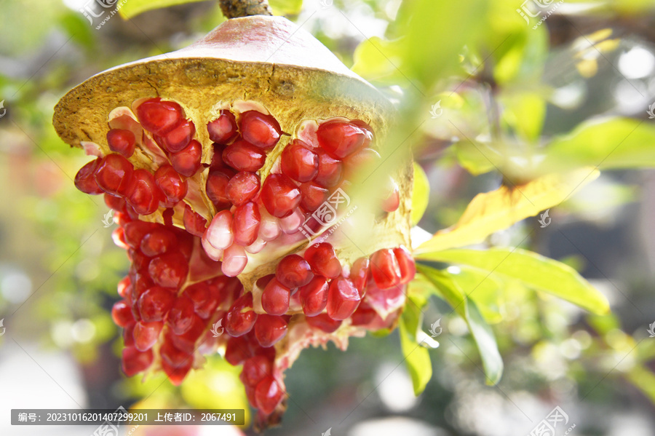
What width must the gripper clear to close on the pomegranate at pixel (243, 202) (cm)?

8.6 cm

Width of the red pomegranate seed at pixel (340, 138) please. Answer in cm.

0.8 cm

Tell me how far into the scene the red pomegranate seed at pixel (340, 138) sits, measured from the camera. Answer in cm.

12.5 cm

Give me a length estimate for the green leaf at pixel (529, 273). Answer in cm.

5.5 cm

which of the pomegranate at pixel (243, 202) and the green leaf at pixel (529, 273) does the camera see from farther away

the green leaf

